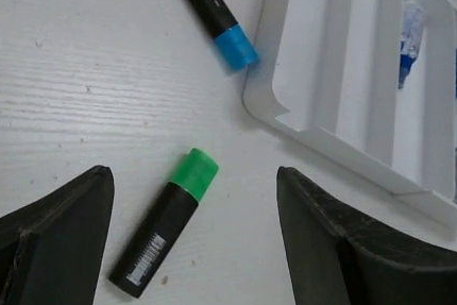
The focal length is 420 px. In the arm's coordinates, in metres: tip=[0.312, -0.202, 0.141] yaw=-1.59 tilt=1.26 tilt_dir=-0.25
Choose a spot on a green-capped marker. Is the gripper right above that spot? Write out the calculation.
Green-capped marker: at (175, 205)
Where the gripper would land: (79, 209)
Gap right in the image ≈ 0.059 m
Gap up in the image ≈ 0.004 m
Image right, in the arm's axes = (cos(yaw), sin(yaw)) = (cos(-1.59), sin(-1.59)) = (-0.019, -1.000)
Image up, in the arm's axes = (-sin(yaw), cos(yaw)) = (1.000, -0.019)
Move = gap right × image right + gap up × image up = 0.059 × (-0.019, -1.000) + 0.004 × (1.000, -0.019) = (0.003, -0.059) m
New position = tip + move = (0.312, -0.202) + (0.003, -0.059) = (0.315, -0.261) m
Distance to move = √(0.003² + (-0.059)²) = 0.059 m
Lined up (within 0.02 m)? 0.059 ≥ 0.02, so no
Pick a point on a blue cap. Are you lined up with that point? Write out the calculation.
Blue cap: at (232, 43)
Where the gripper would land: (79, 209)
Gap right in the image ≈ 0.104 m
Gap up in the image ≈ 0.134 m
Image right, in the arm's axes = (cos(yaw), sin(yaw)) = (cos(-1.59), sin(-1.59)) = (-0.019, -1.000)
Image up, in the arm's axes = (-sin(yaw), cos(yaw)) = (1.000, -0.019)
Move = gap right × image right + gap up × image up = 0.104 × (-0.019, -1.000) + 0.134 × (1.000, -0.019) = (0.132, -0.107) m
New position = tip + move = (0.312, -0.202) + (0.132, -0.107) = (0.444, -0.309) m
Distance to move = √(0.132² + (-0.107)²) = 0.170 m
Lined up (within 0.02 m)? 0.170 ≥ 0.02, so no
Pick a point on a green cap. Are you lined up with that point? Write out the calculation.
Green cap: at (193, 175)
Where the gripper would land: (79, 209)
Gap right in the image ≈ 0.073 m
Gap up in the image ≈ 0.025 m
Image right, in the arm's axes = (cos(yaw), sin(yaw)) = (cos(-1.59), sin(-1.59)) = (-0.019, -1.000)
Image up, in the arm's axes = (-sin(yaw), cos(yaw)) = (1.000, -0.019)
Move = gap right × image right + gap up × image up = 0.073 × (-0.019, -1.000) + 0.025 × (1.000, -0.019) = (0.024, -0.073) m
New position = tip + move = (0.312, -0.202) + (0.024, -0.073) = (0.336, -0.275) m
Distance to move = √(0.024² + (-0.073)²) = 0.077 m
Lined up (within 0.02 m)? 0.077 ≥ 0.02, so no
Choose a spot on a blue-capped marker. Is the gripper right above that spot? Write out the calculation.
Blue-capped marker: at (220, 22)
Where the gripper would land: (79, 209)
Gap right in the image ≈ 0.093 m
Gap up in the image ≈ 0.149 m
Image right, in the arm's axes = (cos(yaw), sin(yaw)) = (cos(-1.59), sin(-1.59)) = (-0.019, -1.000)
Image up, in the arm's axes = (-sin(yaw), cos(yaw)) = (1.000, -0.019)
Move = gap right × image right + gap up × image up = 0.093 × (-0.019, -1.000) + 0.149 × (1.000, -0.019) = (0.147, -0.096) m
New position = tip + move = (0.312, -0.202) + (0.147, -0.096) = (0.459, -0.298) m
Distance to move = √(0.147² + (-0.096)²) = 0.176 m
Lined up (within 0.02 m)? 0.176 ≥ 0.02, so no
